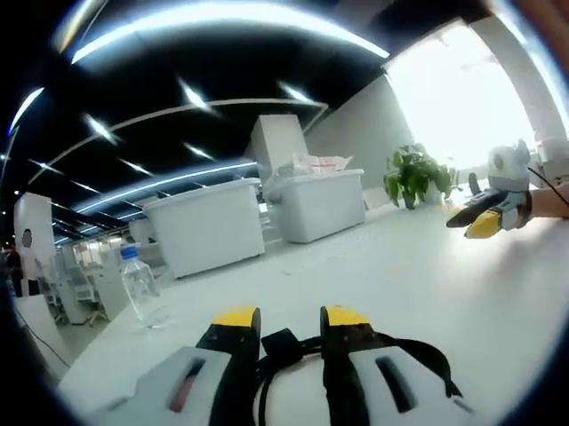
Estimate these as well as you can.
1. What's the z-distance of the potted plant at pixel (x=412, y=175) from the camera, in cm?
74.8 cm
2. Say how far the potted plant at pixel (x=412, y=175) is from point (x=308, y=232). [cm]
57.5 cm
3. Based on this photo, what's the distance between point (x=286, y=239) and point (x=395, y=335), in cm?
67.6 cm
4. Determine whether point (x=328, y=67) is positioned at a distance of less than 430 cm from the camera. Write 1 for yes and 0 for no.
1
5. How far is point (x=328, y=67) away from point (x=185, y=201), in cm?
284.0 cm
